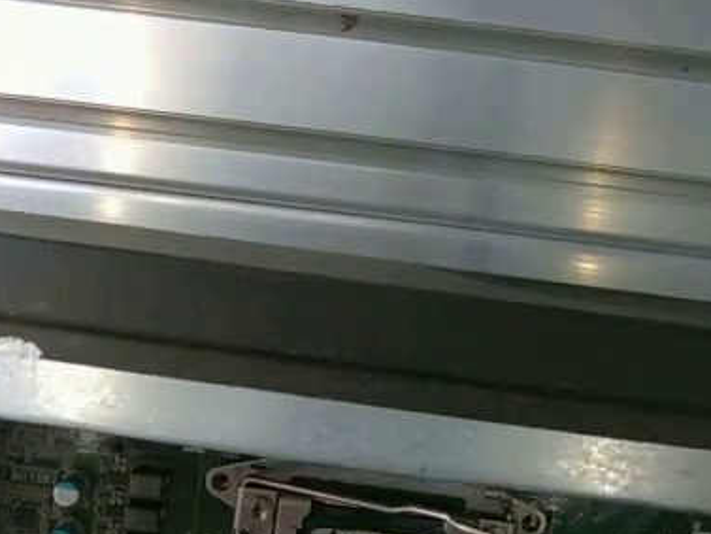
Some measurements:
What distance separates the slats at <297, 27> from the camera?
24.8 centimetres
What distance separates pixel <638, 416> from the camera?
7.6 centimetres
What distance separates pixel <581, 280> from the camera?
25.8 centimetres
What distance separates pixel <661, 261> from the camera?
26.0 centimetres
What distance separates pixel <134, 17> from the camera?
24.1 centimetres
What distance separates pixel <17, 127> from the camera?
24.2 centimetres
